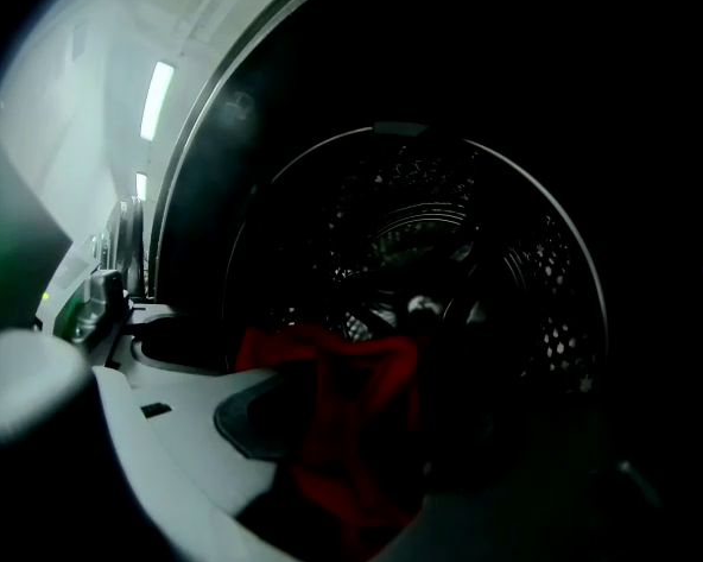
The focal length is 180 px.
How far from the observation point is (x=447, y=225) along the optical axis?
0.40m

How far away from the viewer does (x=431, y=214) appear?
412 millimetres

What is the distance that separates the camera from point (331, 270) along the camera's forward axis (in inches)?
19.93

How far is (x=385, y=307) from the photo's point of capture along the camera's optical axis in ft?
1.60

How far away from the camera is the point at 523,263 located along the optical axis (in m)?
0.28

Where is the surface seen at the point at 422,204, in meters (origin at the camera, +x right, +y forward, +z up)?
(0.176, 0.407, 0.191)

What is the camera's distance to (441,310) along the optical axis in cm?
41.2

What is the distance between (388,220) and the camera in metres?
0.47

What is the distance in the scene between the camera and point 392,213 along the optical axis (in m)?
0.46

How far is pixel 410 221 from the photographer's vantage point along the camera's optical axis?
1.467 feet
